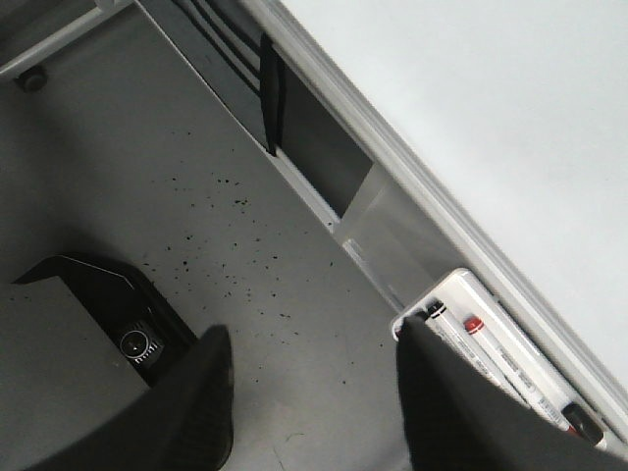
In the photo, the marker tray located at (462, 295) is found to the right of the gripper.
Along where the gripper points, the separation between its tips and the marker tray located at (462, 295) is twenty-six centimetres.
